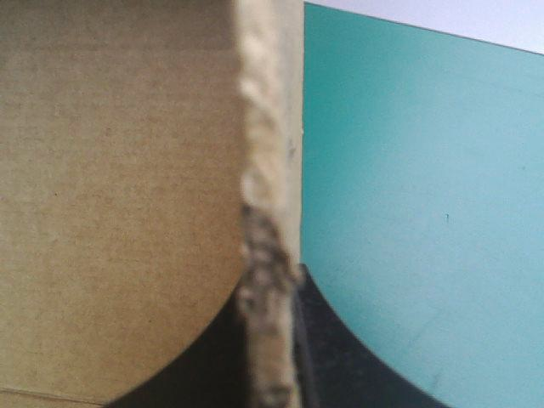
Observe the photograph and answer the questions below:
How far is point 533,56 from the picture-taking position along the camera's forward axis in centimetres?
45.7

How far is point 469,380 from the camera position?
347mm

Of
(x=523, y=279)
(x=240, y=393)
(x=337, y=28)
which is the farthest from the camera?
(x=337, y=28)

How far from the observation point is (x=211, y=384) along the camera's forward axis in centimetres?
6.5

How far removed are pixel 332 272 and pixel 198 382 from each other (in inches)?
14.07

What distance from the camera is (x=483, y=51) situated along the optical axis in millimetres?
473

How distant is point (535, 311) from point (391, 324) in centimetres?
11.8

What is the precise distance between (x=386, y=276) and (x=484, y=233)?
98 millimetres

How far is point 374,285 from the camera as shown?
397mm

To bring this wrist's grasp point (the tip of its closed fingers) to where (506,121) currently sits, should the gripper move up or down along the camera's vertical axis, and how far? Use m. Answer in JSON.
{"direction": "up", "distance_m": 0.096}

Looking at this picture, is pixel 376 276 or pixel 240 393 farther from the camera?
pixel 376 276

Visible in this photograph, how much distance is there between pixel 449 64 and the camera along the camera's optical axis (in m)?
0.476

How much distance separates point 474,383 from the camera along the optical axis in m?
0.345

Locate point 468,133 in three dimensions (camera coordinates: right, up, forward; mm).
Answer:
(204, 53, 437)

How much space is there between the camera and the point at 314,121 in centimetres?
48.7

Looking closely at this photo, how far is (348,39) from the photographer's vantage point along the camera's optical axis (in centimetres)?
52.4

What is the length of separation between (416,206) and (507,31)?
0.778 feet

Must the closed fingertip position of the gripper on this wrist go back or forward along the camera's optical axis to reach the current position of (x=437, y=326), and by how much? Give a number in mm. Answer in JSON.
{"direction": "forward", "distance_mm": 247}

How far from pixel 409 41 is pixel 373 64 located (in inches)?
1.98

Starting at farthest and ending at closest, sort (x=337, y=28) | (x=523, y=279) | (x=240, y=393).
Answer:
(x=337, y=28) → (x=523, y=279) → (x=240, y=393)

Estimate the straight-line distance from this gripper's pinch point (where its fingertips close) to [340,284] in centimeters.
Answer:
29.7

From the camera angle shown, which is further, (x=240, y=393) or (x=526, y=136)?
(x=526, y=136)

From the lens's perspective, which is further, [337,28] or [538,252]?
[337,28]

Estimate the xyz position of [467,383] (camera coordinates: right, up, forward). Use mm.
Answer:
(161, -163, 346)

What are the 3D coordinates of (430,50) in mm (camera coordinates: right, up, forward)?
(184, 155, 489)

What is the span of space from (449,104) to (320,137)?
0.462 feet

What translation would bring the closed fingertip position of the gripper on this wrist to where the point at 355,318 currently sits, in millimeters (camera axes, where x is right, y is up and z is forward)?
(77, -91, 266)
